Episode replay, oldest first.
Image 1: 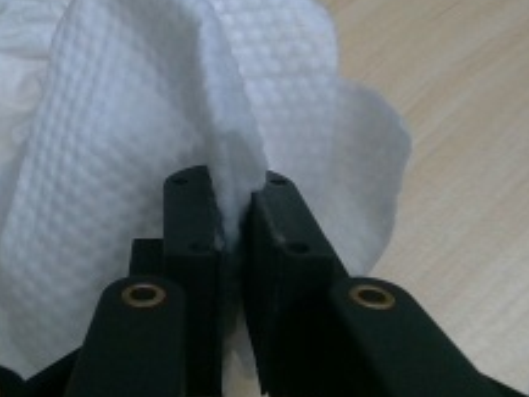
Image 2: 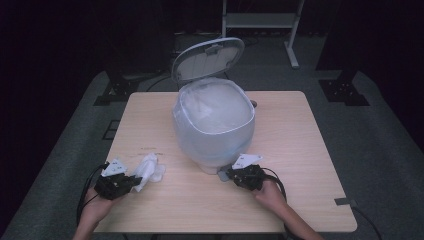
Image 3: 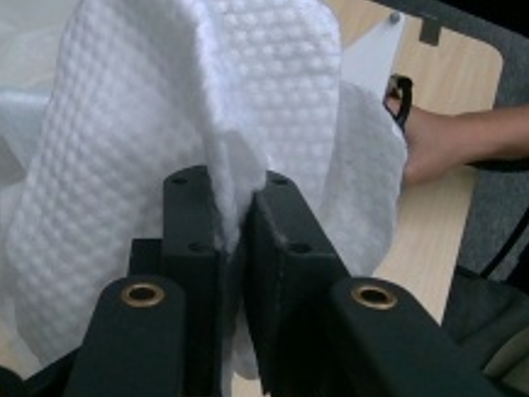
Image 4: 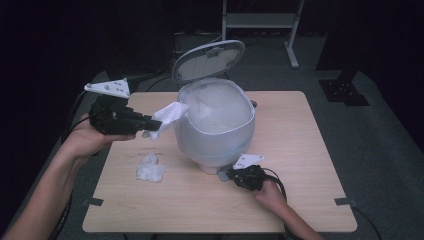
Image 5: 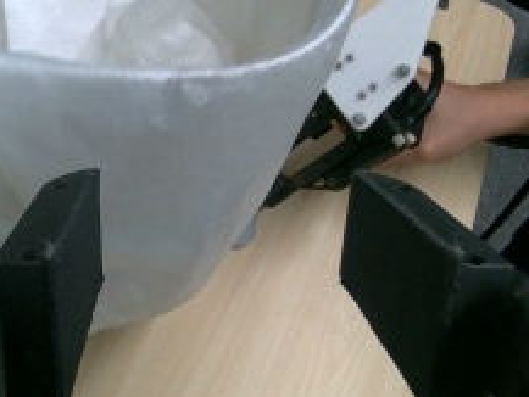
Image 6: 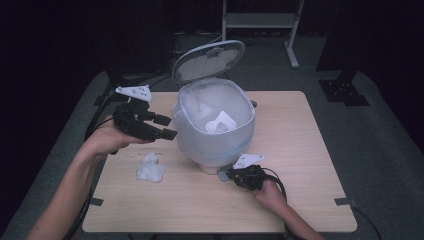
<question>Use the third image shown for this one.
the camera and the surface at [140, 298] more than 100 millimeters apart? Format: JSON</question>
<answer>{"value": false}</answer>
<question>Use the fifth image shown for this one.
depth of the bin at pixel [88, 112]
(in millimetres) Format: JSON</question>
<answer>{"value_mm": 139}</answer>
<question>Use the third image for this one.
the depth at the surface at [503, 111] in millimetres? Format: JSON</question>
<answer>{"value_mm": 466}</answer>
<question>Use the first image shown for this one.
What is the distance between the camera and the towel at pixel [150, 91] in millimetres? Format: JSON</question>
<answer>{"value_mm": 115}</answer>
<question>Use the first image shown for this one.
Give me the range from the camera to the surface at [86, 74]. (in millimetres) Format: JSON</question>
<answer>{"value_mm": 121}</answer>
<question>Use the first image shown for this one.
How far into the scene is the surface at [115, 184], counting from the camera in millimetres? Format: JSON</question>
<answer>{"value_mm": 111}</answer>
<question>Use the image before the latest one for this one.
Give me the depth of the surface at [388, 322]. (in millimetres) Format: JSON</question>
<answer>{"value_mm": 93}</answer>
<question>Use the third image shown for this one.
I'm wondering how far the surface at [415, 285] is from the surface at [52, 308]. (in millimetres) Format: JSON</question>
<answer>{"value_mm": 379}</answer>
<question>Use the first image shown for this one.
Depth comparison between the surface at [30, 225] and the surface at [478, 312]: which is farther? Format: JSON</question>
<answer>{"value": "surface at [478, 312]"}</answer>
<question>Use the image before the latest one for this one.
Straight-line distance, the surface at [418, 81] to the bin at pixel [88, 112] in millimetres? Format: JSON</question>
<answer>{"value_mm": 235}</answer>
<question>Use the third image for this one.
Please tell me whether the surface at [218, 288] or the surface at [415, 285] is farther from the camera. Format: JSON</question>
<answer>{"value": "surface at [415, 285]"}</answer>
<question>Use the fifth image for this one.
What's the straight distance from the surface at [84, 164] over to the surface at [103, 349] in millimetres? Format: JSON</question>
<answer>{"value_mm": 219}</answer>
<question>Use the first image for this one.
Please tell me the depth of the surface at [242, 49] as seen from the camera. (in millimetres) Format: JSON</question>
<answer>{"value_mm": 124}</answer>
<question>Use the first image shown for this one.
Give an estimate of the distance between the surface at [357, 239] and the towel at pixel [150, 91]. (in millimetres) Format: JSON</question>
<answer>{"value_mm": 71}</answer>
